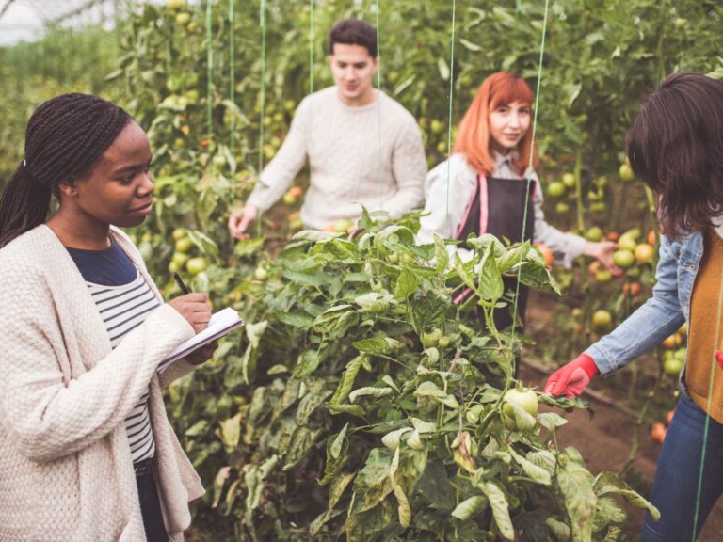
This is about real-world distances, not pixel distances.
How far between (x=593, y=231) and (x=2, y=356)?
6.61 ft

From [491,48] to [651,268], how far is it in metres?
1.06

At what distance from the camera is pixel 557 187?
256cm

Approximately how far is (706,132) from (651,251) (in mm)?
1036

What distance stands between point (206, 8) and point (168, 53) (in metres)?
0.22

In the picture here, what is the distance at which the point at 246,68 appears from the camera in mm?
3467

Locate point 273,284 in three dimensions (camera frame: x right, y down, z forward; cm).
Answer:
(-21, 3, 170)

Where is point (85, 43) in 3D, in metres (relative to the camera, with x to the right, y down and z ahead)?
(-2.86, -2.36, 7.39)

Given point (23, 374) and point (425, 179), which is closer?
point (23, 374)

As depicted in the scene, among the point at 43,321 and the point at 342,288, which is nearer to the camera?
the point at 43,321

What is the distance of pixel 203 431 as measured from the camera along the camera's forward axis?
1.89 m

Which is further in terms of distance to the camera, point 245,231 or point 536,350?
point 536,350

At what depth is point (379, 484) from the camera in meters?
1.05

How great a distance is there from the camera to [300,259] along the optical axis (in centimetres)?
164

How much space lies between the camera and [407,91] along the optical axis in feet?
10.5

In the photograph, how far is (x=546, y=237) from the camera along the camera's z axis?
215 centimetres

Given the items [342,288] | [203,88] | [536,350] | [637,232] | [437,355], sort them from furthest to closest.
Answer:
[536,350] > [203,88] > [637,232] > [342,288] > [437,355]

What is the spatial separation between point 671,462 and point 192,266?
1460 mm

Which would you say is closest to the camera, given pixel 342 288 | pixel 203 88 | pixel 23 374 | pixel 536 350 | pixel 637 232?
pixel 23 374

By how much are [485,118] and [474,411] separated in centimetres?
118

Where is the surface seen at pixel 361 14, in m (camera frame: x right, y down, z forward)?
(0.00, -1.21, 3.35)

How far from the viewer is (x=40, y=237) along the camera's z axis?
1038 mm

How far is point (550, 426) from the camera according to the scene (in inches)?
39.0
